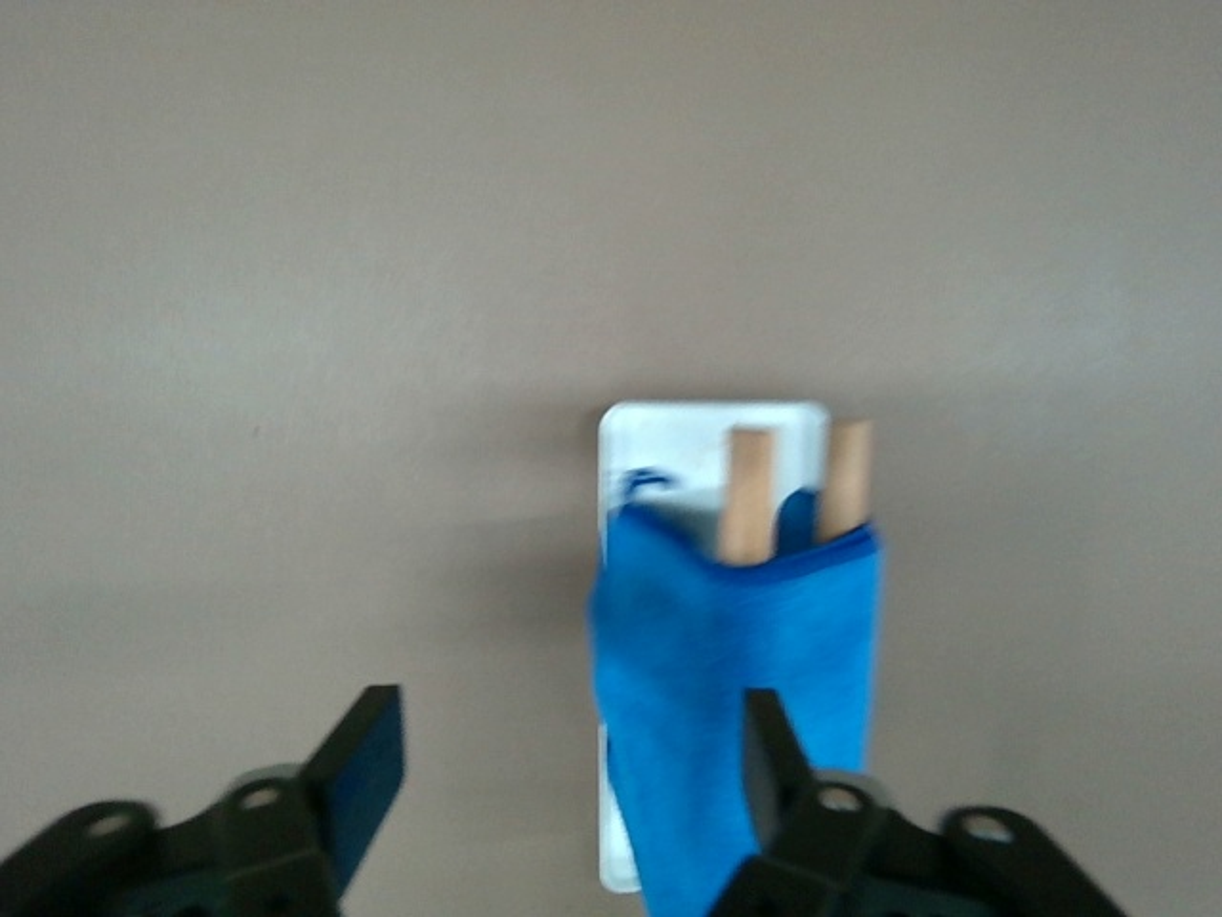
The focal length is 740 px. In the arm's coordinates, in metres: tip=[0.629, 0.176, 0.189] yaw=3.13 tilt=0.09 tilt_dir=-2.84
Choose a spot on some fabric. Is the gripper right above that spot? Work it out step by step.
Fabric: pixel (690, 631)
Where the gripper would land: (561, 572)
Gap right in the image ≈ 0.042 m
Gap up in the image ≈ 0.001 m
Image right, in the arm's axes = (cos(yaw), sin(yaw)) = (cos(3.13), sin(3.13)) = (-1.000, 0.012)
Image up, in the arm's axes = (-sin(yaw), cos(yaw)) = (-0.012, -1.000)
Move = gap right * image right + gap up * image up = 0.042 * (-1.000, 0.012) + 0.001 * (-0.012, -1.000) = (-0.042, 0.000) m
Goal = tip + move = (0.629, 0.176) + (-0.042, 0.000) = (0.587, 0.176) m
Distance to move = sqrt((-0.042)^2 + 0.000^2) = 0.042 m
Lined up (within 0.02 m)? 0.042 >= 0.02, so no
